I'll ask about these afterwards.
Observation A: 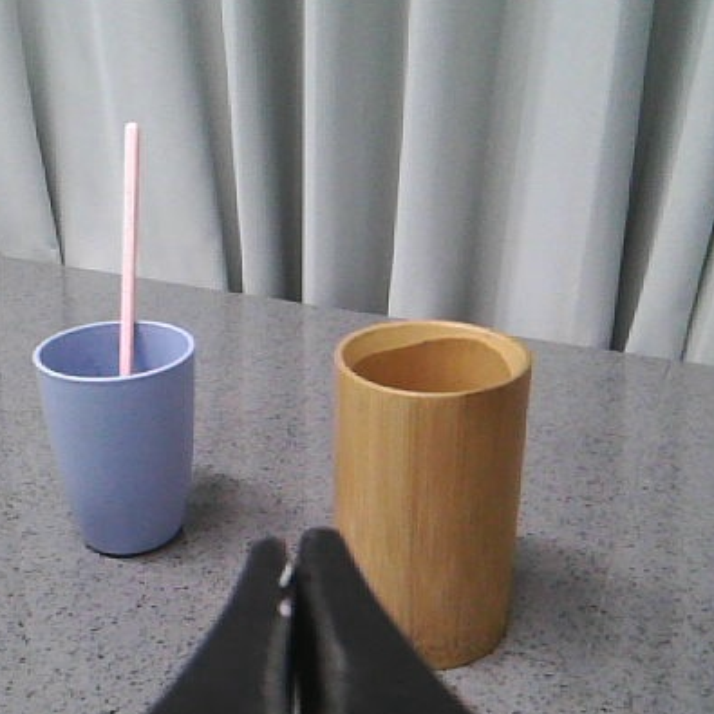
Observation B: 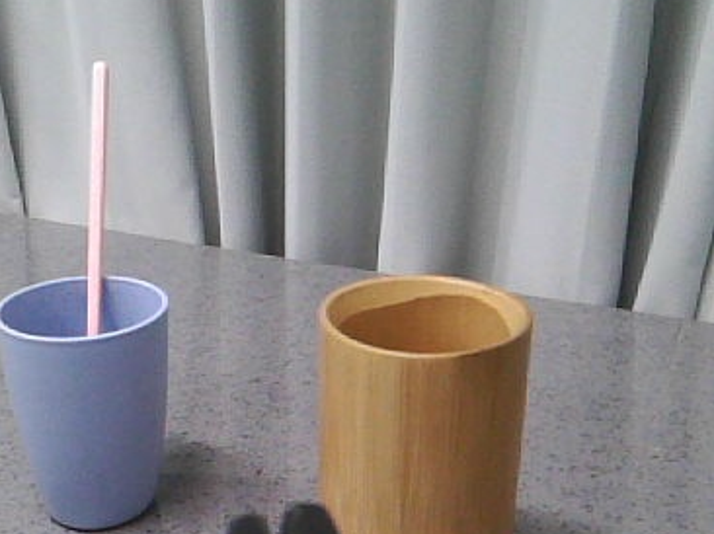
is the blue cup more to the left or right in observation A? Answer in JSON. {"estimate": "left"}
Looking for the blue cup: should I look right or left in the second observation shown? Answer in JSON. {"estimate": "left"}
